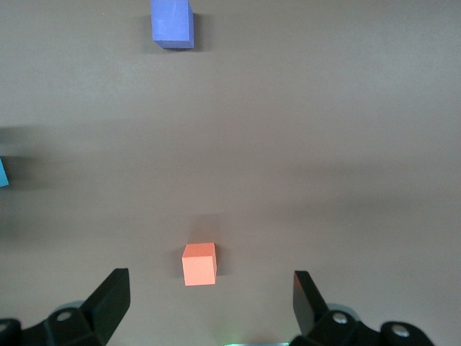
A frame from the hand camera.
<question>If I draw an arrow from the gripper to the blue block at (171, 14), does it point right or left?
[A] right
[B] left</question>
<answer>B</answer>
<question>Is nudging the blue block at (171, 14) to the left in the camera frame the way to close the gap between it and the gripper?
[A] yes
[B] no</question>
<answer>B</answer>
